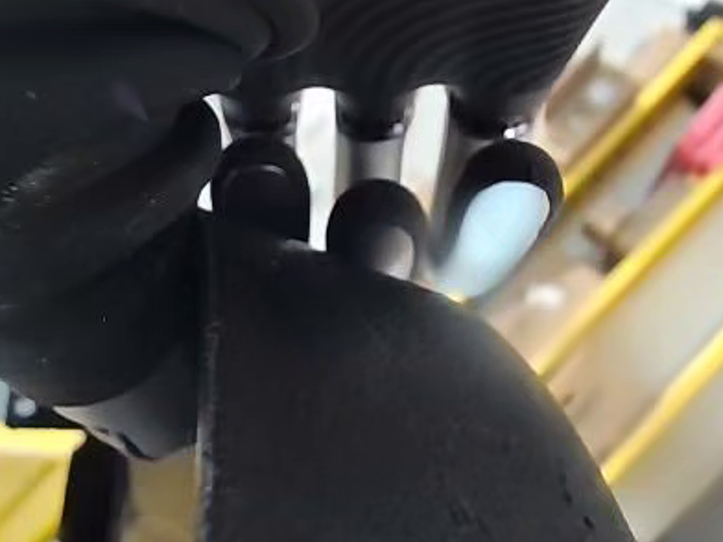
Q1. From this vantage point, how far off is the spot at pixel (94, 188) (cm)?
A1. Its depth is about 5.8 cm.

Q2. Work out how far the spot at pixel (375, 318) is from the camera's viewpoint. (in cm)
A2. 7.6 cm.

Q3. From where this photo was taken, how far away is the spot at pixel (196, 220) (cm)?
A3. Roughly 8.0 cm.

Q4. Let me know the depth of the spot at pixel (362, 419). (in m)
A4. Around 0.063 m.

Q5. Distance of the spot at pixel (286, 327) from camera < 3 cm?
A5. no

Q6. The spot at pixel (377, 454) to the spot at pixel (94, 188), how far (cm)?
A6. Somewhere around 4.2 cm.

